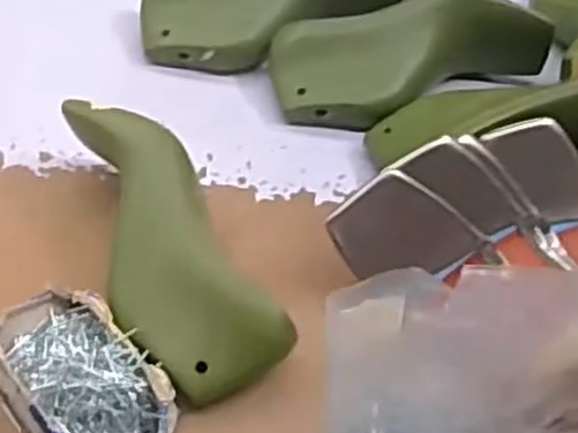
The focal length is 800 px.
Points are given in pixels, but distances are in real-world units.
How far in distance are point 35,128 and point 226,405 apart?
0.297m

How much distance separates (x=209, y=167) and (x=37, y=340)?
0.210 metres

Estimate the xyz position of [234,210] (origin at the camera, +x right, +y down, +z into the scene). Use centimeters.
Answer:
(-4.3, -0.4, 60.4)

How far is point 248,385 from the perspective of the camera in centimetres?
47.5

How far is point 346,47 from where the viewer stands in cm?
66.6

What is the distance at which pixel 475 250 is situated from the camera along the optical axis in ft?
1.819

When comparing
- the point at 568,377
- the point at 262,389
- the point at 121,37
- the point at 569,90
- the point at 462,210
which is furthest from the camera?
the point at 121,37

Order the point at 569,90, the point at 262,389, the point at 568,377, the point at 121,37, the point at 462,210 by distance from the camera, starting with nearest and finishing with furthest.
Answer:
1. the point at 568,377
2. the point at 262,389
3. the point at 462,210
4. the point at 569,90
5. the point at 121,37

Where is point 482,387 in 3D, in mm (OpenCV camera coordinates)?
(85, 77, 369)

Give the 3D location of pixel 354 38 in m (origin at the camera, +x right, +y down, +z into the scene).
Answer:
(0.050, -0.143, 0.667)

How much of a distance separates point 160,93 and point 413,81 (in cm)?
21.0

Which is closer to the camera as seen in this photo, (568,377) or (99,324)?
(568,377)

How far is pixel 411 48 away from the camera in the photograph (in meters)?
0.676

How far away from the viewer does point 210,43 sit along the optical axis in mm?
700

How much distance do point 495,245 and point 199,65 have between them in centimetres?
30.4

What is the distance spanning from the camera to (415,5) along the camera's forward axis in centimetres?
67.9

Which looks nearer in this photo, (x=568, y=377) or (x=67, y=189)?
(x=568, y=377)

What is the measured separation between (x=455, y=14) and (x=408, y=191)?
0.672ft

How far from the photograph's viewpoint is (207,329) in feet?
1.558

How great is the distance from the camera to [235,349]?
1.550 feet

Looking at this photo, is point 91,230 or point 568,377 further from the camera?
point 91,230

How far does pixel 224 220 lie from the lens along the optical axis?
0.593 m

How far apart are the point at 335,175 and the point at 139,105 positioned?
0.573 feet
